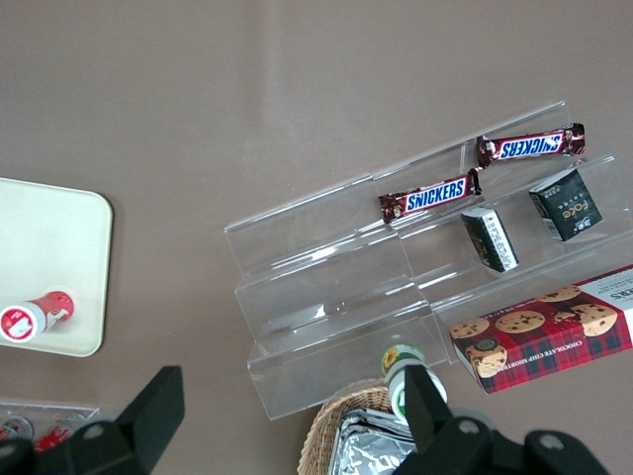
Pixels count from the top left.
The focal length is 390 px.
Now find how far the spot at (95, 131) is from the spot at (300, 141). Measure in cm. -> 29.5 cm.
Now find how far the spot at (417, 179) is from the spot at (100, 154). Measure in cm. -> 46.3 cm.
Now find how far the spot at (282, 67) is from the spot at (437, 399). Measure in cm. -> 53.3 cm.
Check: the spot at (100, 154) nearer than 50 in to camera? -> Yes.
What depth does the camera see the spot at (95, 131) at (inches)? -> 22.4 in.
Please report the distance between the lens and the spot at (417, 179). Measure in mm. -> 571 mm.
